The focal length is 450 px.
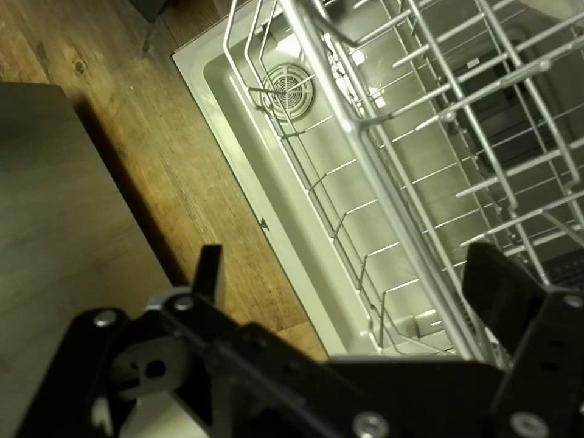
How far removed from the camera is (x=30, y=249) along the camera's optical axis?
630 millimetres

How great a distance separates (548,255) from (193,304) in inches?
24.21

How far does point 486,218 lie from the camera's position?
62.2 centimetres

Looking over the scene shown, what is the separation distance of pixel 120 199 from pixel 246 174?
331 millimetres

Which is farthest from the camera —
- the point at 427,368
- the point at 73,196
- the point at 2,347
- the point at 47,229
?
the point at 73,196

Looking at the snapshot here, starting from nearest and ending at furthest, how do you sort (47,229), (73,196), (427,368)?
(427,368), (47,229), (73,196)

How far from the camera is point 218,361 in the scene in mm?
91

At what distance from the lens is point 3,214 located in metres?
0.614

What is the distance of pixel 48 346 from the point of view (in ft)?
1.942

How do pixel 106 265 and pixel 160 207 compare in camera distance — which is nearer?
pixel 106 265

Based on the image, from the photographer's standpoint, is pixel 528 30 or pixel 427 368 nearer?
pixel 427 368

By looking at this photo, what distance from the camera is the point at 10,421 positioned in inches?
19.96

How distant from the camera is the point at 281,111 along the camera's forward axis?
2.212 ft

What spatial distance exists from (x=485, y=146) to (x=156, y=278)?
0.729 meters

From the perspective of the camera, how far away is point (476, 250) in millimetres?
158

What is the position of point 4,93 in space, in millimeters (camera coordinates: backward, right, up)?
(-713, -477, 209)

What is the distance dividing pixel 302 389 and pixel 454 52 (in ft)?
1.996

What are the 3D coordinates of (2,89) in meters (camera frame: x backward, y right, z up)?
(-0.716, -0.482, 0.217)

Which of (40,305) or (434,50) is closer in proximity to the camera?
(434,50)

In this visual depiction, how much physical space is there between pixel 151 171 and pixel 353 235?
19.27 inches

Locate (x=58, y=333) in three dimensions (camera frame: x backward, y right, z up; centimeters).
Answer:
(-61.7, -33.3, -16.3)

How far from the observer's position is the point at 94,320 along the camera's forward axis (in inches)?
4.00

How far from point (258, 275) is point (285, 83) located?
0.432 meters
